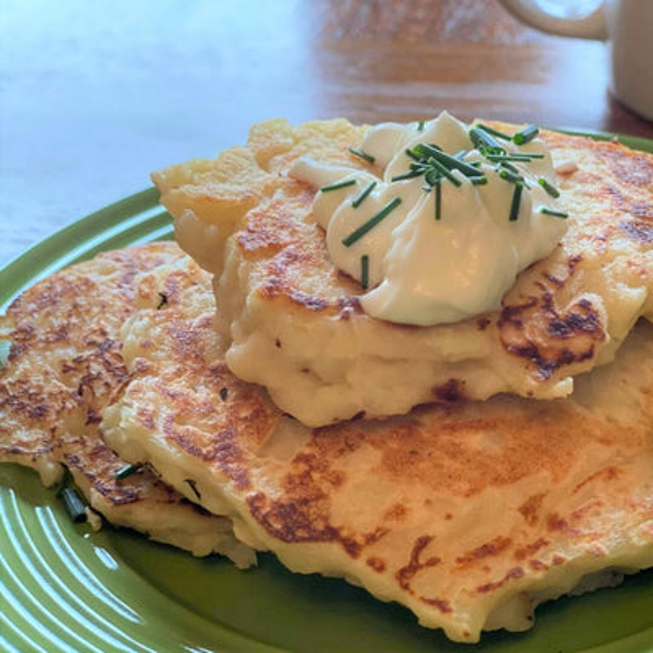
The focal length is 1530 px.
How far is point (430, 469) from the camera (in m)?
0.271
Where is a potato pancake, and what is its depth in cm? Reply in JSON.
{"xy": [475, 464], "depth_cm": 27.2}
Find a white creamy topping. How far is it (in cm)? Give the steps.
Location: (436, 221)
Edge pixels: (319, 221), (564, 217)
Span in pixels = √((564 - 319)² + (221 - 217)²) = 245 px
Actual span ≈ 4.4 cm
Distance from the camera = focal length · actual span / span in pixels = 1530 · 4.4 / 245 = 27.5 cm
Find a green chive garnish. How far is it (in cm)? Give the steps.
Location: (446, 160)
Edge pixels: (415, 146), (482, 173)
Span in pixels = √((482 - 415)² + (173 - 146)²) = 72 px
Actual span ≈ 1.3 cm
Distance from the camera = focal length · actual span / span in pixels = 1530 · 1.3 / 72 = 27.6 cm
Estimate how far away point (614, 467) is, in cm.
27.5
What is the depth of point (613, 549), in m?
0.262
